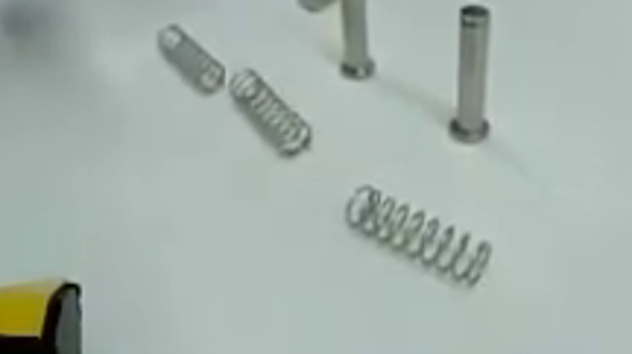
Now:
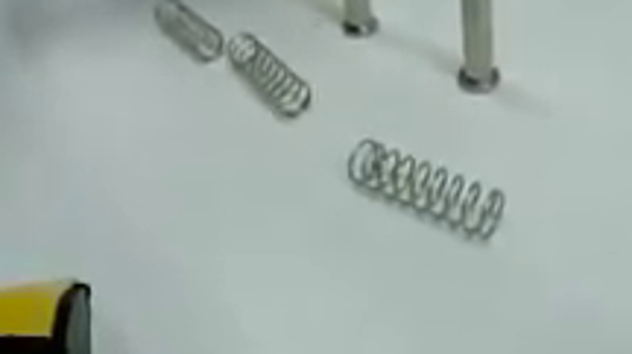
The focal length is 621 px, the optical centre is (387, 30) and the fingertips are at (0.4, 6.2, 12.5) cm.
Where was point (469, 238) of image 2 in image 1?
[457, 287]
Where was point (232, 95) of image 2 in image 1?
[233, 129]
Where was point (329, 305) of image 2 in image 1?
[323, 345]
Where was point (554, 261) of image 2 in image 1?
[538, 315]
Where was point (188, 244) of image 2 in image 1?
[188, 278]
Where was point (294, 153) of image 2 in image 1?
[291, 193]
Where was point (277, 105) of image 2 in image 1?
[278, 143]
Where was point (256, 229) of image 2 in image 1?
[254, 267]
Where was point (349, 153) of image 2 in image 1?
[347, 198]
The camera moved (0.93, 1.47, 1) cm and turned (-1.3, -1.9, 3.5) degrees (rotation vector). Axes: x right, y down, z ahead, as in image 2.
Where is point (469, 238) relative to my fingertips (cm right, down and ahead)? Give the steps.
Match in image 1: (457, 287)
Lens distortion: too large to triangulate
Estimated depth ~ 18.2 cm
Right of the camera ~ 2.5 cm
Down from the camera ~ 6.4 cm
Offset = (right, down, depth) - fingertips = (2.5, 6.4, 18.2) - (0.4, 6.2, 12.5) = (2.1, 0.2, 5.7) cm
Between the fingers? no
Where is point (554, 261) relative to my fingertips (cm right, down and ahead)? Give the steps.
Match in image 1: (538, 315)
Lens distortion: too large to triangulate
Estimated depth ~ 17.0 cm
Right of the camera ~ 4.9 cm
Down from the camera ~ 6.9 cm
Offset = (right, down, depth) - fingertips = (4.9, 6.9, 17.0) - (0.4, 6.2, 12.5) = (4.5, 0.7, 4.5) cm
Between the fingers? no
